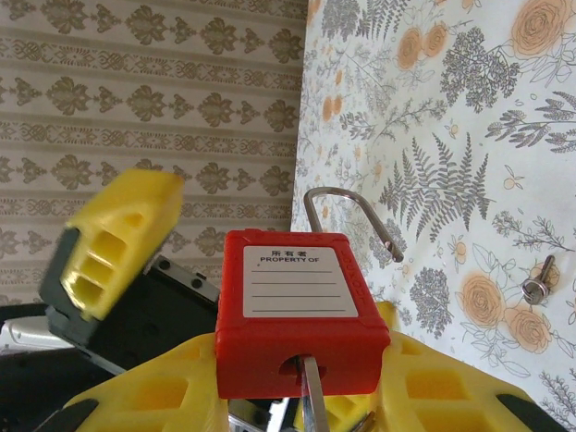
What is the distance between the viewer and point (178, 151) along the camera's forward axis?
742 mm

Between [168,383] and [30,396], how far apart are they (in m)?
0.173

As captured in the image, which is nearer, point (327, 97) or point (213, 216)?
point (327, 97)

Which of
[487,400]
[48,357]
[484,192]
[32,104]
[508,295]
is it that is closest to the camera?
[487,400]

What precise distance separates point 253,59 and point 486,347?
67.0 centimetres

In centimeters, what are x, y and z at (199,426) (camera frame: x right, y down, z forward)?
(-1.7, 3.9, 6.7)

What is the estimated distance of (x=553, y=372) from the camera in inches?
8.54

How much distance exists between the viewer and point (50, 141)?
676 millimetres

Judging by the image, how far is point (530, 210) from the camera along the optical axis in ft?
0.767

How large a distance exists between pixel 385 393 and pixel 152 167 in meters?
0.738

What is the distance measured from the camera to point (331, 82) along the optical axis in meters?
0.556

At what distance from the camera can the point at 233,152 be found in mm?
772

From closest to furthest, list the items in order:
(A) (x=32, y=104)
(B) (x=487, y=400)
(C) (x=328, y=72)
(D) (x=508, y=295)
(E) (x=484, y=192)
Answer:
(B) (x=487, y=400) < (D) (x=508, y=295) < (E) (x=484, y=192) < (C) (x=328, y=72) < (A) (x=32, y=104)

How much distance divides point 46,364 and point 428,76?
365 millimetres

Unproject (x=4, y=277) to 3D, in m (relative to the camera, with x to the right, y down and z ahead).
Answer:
(-0.559, 0.120, 0.708)

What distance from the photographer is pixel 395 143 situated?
1.270 ft

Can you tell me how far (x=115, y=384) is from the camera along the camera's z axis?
7.0 centimetres

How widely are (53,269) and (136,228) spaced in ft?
0.138

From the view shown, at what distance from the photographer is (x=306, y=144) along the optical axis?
2.183 feet

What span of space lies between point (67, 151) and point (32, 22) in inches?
8.76

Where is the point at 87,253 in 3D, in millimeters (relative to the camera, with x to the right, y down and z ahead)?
(-73, 14, 132)

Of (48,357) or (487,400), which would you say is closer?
(487,400)

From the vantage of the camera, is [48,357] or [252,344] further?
[48,357]
